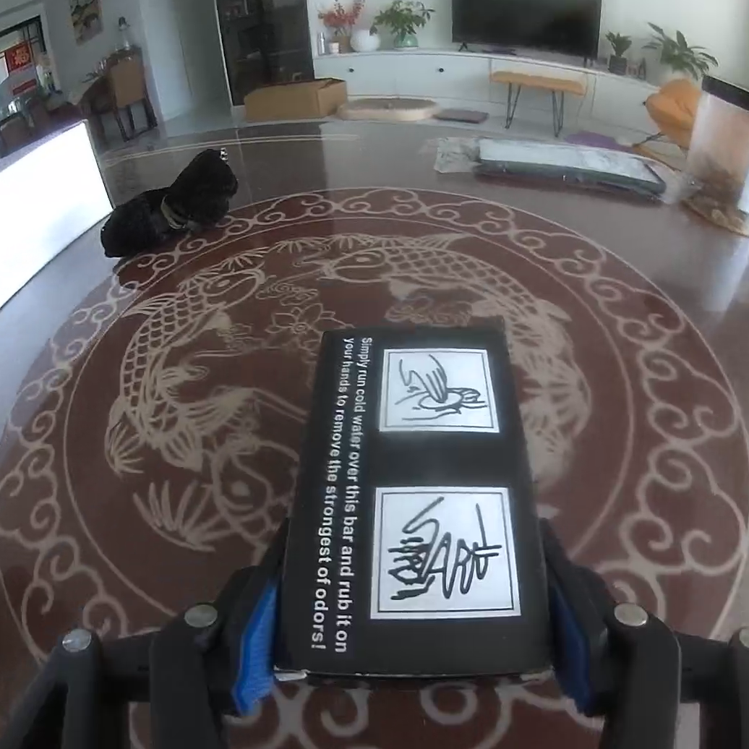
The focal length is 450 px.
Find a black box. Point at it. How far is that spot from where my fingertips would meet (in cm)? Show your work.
Where the fingertips would meet: at (415, 536), depth ≈ 12.9 cm
Black box: at (413, 568), depth ≈ 8.7 cm
Ahead = object depth − fingertip depth = 8.7 − 12.9 = -4.2 cm
Right of the fingertips ≈ -0.1 cm
Down from the fingertips ≈ -0.5 cm
Straight-line distance = √(ahead² + right² + down²) = √((-4.2)² + (-0.1)² + (-0.5)²) = 4.2 cm
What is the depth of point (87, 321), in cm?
20.9
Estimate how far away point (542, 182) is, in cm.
29.3
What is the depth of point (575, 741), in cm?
8.8
